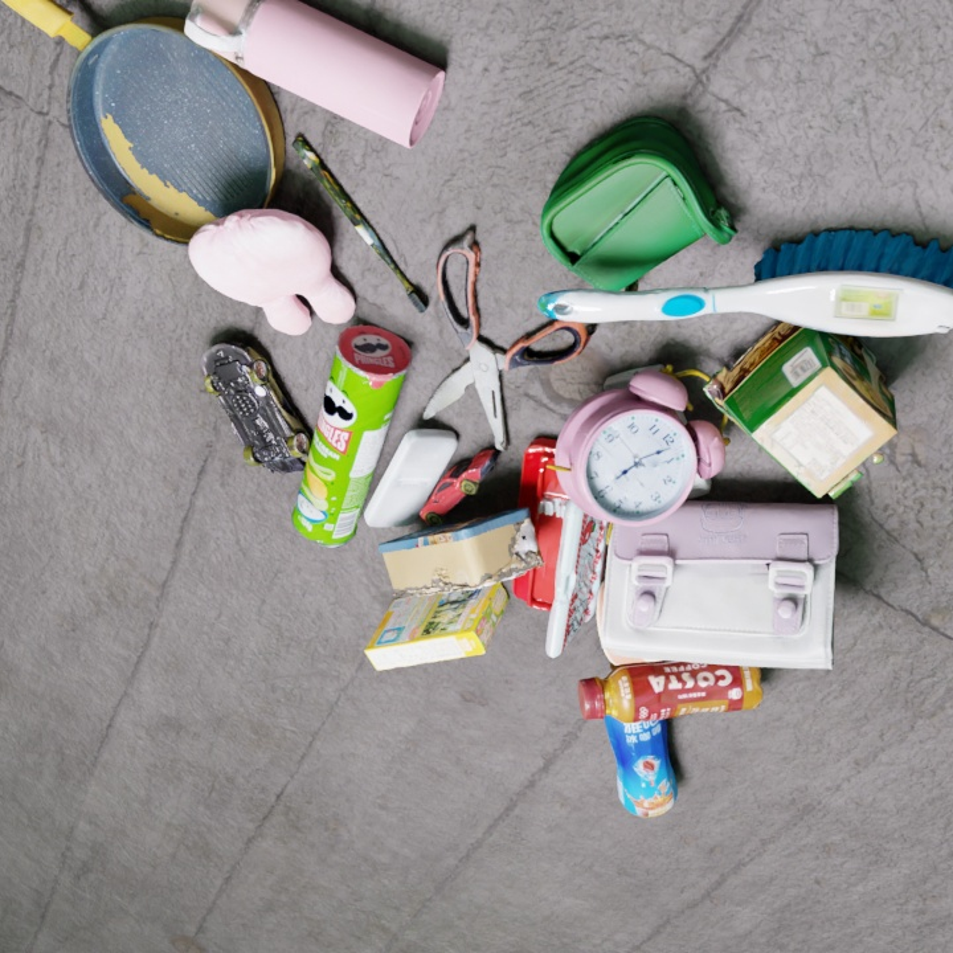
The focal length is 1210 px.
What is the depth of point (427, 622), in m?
1.260
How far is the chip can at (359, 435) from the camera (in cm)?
117.9
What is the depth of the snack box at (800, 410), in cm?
95.2
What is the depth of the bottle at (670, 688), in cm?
119.5
